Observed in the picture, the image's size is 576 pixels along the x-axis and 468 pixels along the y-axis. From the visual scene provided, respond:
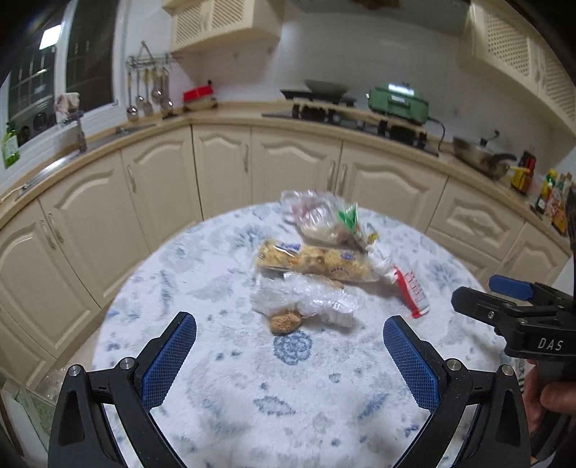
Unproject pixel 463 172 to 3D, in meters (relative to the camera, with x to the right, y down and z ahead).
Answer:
(0.652, -0.294, 0.660)

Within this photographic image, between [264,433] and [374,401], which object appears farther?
[374,401]

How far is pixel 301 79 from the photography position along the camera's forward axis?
47.37 inches

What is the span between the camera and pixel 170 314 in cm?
26.5

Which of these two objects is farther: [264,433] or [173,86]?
[173,86]

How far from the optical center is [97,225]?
0.786 metres

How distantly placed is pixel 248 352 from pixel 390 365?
0.168 m

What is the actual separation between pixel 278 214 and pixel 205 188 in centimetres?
102.9

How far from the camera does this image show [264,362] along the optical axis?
0.764 feet

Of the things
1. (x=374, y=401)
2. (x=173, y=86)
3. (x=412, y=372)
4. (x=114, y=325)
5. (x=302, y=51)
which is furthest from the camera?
(x=173, y=86)

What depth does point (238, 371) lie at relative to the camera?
22.1 centimetres

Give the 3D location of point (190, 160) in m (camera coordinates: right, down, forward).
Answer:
(-0.594, -0.524, 1.193)

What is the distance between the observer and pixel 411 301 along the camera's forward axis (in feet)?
0.950

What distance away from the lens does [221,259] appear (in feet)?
1.154

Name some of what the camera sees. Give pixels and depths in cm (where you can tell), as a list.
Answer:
- long cookie packet (317, 261): 30.3 cm
- green pot (398, 99): 69.8 cm
- sink (72, 155)

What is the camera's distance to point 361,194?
0.915 metres

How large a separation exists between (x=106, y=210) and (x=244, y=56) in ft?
4.610

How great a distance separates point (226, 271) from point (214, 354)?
13.3 cm
